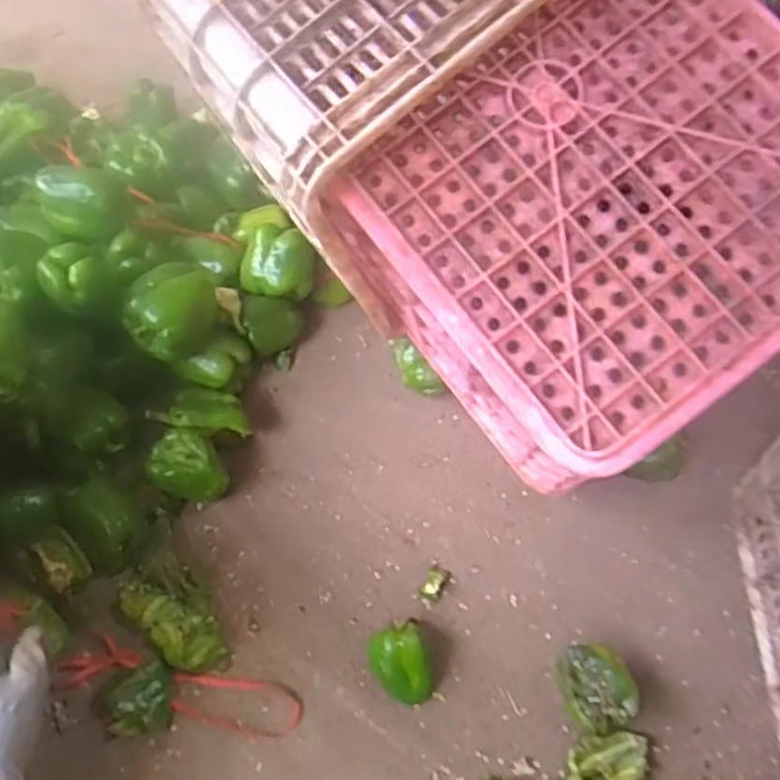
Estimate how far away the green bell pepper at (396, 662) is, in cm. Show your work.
Edges: (388, 626), (417, 705)
Physical size ≈ 8.2 cm
Size in the image = sqrt((417 - 388)^2 + (705 - 626)^2) = 84 px
Focal length ≈ 740 px
Depth = focal length * physical size / size in the image = 740 * 8.2 / 84 = 72.2 cm
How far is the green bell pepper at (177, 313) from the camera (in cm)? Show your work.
Edges: (171, 262), (171, 363)
Physical size ≈ 10.7 cm
Size in the image = 363 - 262 = 101 px
Depth = focal length * physical size / size in the image = 740 * 10.7 / 101 = 78.4 cm
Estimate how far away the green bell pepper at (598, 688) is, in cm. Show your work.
Edges: (599, 643), (600, 734)
Physical size ≈ 8.9 cm
Size in the image = sqrt((600 - 599)^2 + (734 - 643)^2) = 91 px
Depth = focal length * physical size / size in the image = 740 * 8.9 / 91 = 72.4 cm
